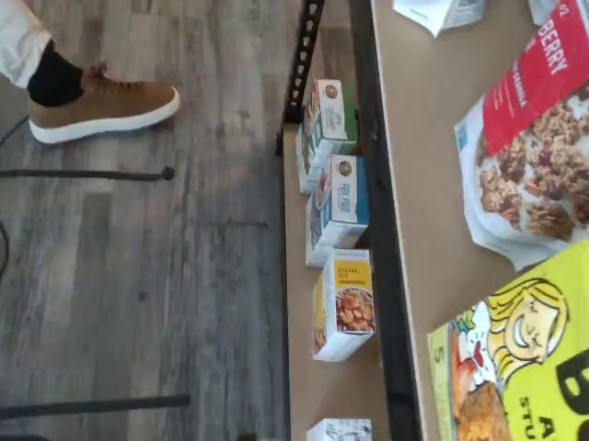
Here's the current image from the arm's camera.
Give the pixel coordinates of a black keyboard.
This image doesn't seem to have a black keyboard in it.
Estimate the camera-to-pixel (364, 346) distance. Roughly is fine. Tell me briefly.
The z-distance from the camera to pixel (364, 346) is 1003 mm.
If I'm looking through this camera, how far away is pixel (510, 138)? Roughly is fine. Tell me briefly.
The estimated depth of pixel (510, 138) from the camera is 333 mm.
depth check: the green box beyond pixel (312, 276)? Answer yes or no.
no
